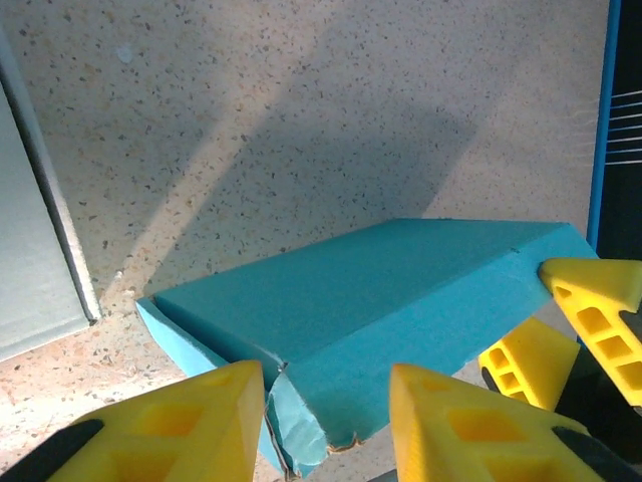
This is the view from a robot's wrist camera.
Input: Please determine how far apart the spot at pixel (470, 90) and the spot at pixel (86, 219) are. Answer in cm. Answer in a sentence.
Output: As the crow flies, the spot at pixel (470, 90) to the spot at pixel (86, 219) is 34.8 centimetres.
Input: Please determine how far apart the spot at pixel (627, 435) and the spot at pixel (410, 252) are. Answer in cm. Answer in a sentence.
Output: As the crow flies, the spot at pixel (627, 435) to the spot at pixel (410, 252) is 12.5 centimetres.
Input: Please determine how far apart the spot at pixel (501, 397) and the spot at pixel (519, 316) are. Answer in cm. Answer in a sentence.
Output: As the crow flies, the spot at pixel (501, 397) to the spot at pixel (519, 316) is 10.2 centimetres.
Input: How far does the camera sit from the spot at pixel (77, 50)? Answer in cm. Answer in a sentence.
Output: The z-distance from the camera to the spot at pixel (77, 50) is 18.0 centimetres.
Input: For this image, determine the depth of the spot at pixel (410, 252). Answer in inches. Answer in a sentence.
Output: Along the camera's viewing axis, the spot at pixel (410, 252) is 7.6 inches out.
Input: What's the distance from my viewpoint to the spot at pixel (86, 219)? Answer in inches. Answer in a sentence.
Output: The distance from the camera to the spot at pixel (86, 219) is 7.3 inches.
